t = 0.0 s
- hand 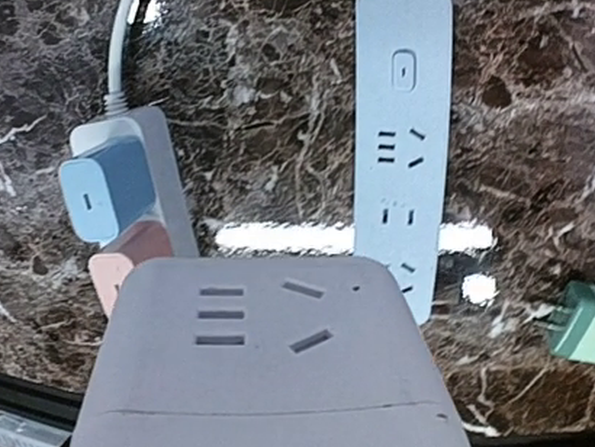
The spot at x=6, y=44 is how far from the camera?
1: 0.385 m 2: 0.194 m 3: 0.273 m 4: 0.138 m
3
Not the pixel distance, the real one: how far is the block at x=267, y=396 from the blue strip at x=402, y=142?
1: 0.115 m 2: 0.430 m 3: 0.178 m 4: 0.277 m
3
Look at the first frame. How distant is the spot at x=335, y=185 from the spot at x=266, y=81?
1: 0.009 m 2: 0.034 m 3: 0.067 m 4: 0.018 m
3
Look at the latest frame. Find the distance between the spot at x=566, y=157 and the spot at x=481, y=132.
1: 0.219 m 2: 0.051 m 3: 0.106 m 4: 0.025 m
2
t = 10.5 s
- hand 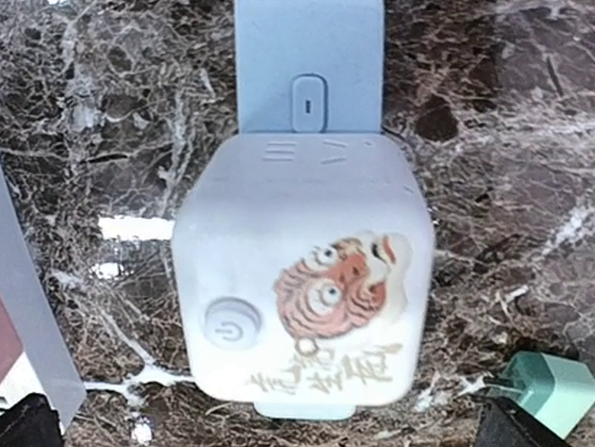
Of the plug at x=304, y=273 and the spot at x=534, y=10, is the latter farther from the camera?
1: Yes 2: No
1
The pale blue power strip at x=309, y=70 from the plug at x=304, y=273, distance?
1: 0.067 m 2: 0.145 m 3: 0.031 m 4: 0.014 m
1
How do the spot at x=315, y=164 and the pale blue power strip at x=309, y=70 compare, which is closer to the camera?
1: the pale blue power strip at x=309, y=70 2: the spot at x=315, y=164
2
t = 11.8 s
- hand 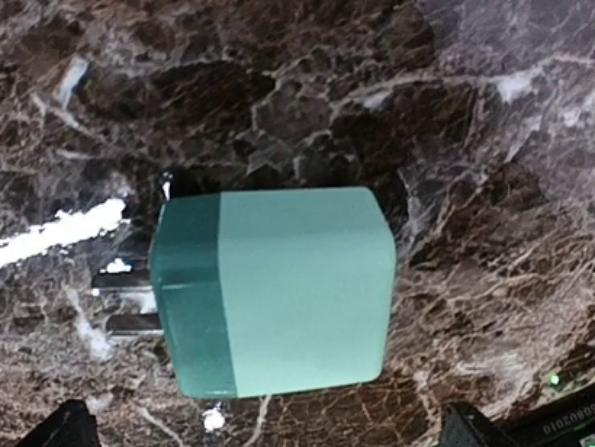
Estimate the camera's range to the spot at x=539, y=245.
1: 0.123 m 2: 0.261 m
1
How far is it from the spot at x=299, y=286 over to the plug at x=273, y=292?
0.005 m
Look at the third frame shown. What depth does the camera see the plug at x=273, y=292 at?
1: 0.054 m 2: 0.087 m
2
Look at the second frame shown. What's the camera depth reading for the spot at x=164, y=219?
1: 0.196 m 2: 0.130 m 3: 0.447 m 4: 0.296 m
1
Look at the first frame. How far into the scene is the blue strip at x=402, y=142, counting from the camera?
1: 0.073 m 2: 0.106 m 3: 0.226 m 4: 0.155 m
3
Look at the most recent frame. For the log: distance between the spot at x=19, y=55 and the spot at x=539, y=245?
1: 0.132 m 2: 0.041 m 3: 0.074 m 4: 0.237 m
1
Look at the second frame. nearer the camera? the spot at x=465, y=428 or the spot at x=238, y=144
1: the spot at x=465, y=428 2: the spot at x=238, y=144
2
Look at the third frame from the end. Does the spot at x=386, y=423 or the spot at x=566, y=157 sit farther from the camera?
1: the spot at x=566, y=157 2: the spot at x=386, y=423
1
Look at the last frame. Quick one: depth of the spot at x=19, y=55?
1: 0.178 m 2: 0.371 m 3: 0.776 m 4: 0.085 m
4
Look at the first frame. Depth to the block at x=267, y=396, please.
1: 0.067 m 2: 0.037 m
1
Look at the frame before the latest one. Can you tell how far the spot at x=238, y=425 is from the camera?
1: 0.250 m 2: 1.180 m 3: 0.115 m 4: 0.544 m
1
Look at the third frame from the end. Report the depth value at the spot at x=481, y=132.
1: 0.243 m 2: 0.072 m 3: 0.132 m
1
